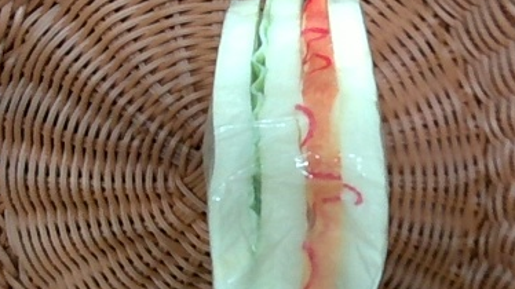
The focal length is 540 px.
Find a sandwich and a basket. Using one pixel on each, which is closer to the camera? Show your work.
Sandwich: at (300, 213), depth: about 13.8 cm
Basket: at (44, 146), depth: about 23.0 cm
Comparison: 13.8 < 23.0
Answer: sandwich
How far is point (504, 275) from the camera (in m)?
0.218
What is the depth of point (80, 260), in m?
0.238
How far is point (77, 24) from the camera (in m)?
0.222
